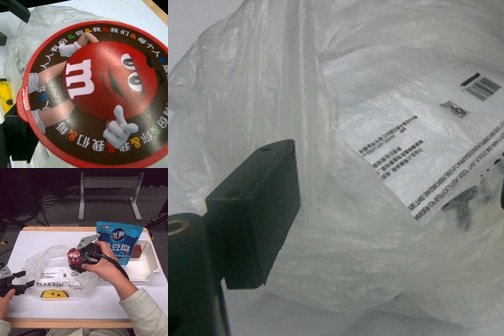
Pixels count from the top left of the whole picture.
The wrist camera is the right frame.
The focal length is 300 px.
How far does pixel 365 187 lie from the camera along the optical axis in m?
0.149

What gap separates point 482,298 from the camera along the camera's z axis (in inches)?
4.80

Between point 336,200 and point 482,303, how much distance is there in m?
0.078

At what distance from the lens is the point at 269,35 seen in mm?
141

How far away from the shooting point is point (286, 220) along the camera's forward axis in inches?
3.75

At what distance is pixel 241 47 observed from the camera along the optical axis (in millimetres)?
133

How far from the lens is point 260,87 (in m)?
0.139

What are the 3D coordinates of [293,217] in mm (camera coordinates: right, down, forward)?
(-13, 16, 100)

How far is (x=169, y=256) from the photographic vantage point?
67mm

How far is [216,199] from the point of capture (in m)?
0.074

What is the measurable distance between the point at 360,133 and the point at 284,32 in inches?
3.54

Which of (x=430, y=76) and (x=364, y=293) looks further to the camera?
(x=430, y=76)

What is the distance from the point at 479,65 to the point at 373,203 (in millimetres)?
218

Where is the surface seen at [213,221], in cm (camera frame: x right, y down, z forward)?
(-2.8, 1.3, 7.6)

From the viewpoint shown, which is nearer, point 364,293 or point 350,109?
point 364,293

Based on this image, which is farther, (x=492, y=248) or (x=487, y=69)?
(x=487, y=69)

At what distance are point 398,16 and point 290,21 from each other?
174mm
